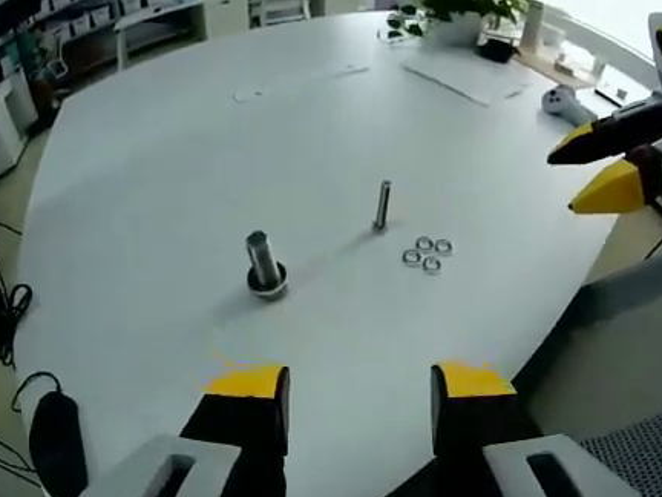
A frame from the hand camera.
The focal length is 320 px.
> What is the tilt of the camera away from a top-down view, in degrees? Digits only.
38
